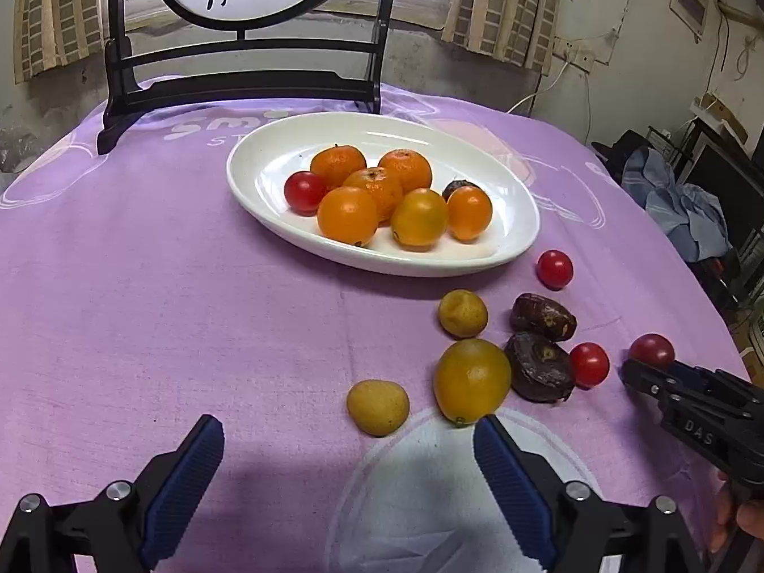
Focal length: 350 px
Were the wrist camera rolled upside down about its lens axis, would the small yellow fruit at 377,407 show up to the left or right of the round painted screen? left
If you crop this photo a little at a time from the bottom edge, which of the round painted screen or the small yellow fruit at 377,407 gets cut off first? the small yellow fruit
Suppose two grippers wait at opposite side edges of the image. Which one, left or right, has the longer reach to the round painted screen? right
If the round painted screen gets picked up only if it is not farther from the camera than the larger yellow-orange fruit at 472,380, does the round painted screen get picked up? no
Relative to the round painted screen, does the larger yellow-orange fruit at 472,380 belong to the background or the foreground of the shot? the foreground
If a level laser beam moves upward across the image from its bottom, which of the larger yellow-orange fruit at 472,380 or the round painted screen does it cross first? the larger yellow-orange fruit
